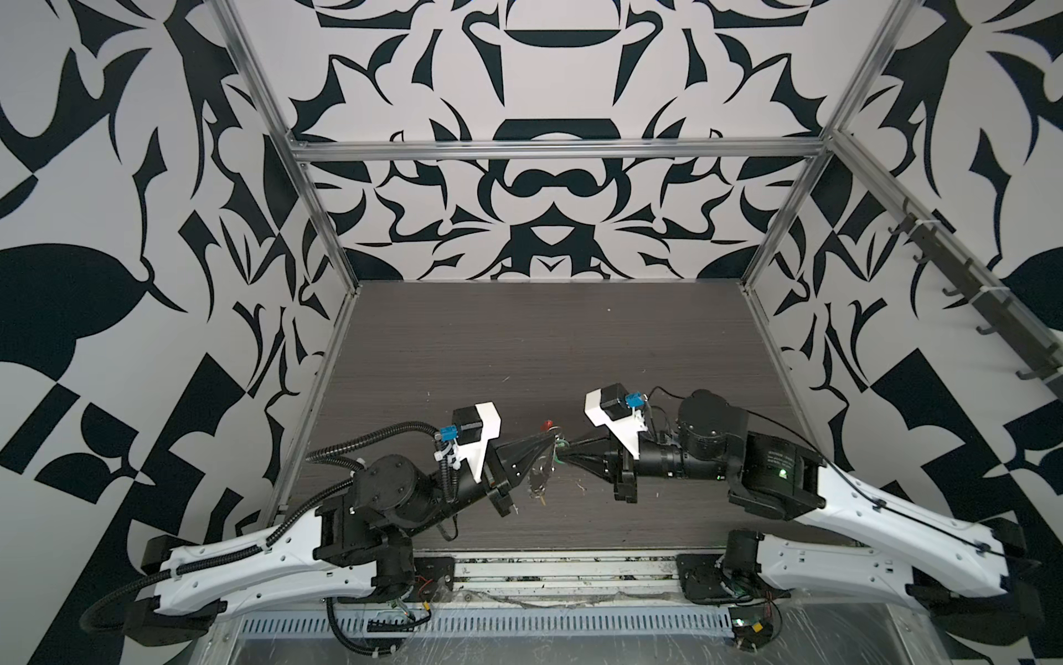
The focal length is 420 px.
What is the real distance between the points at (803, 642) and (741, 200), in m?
0.933
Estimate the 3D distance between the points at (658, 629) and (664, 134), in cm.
98.0
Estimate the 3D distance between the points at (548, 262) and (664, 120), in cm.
47.3
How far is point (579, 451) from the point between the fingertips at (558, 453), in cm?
3.7
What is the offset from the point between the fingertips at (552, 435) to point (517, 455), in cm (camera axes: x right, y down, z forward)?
-4.3, 1.7, -3.1
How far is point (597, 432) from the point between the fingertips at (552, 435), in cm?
5.8
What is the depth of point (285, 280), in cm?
96.8
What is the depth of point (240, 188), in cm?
81.7
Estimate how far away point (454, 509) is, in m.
0.492
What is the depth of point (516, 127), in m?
0.930
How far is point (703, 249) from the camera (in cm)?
119.2
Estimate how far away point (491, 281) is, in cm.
127.0
